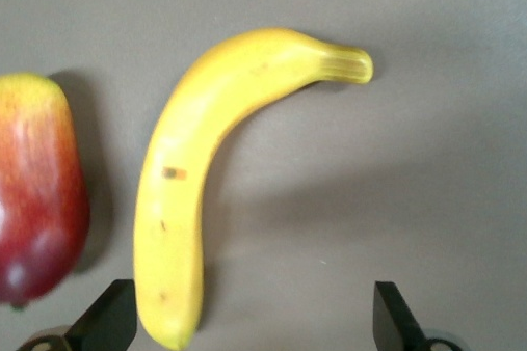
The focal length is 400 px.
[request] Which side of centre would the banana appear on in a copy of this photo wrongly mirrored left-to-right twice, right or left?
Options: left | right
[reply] left
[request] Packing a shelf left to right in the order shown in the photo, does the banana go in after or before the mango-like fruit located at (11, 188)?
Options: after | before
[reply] after
